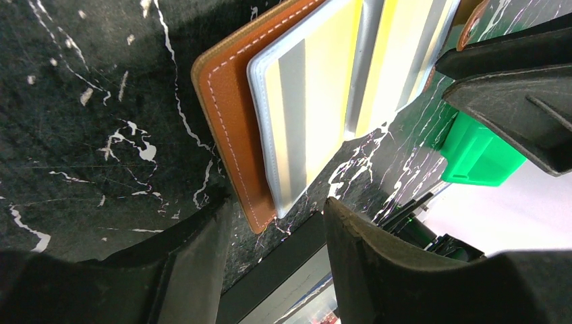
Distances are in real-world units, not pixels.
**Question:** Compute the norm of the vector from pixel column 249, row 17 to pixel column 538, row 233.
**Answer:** Estimated: 80.9 cm.

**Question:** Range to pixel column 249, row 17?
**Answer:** I'd say 9.3 cm.

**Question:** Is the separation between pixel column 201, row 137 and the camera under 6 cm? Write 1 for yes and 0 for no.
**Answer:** 0

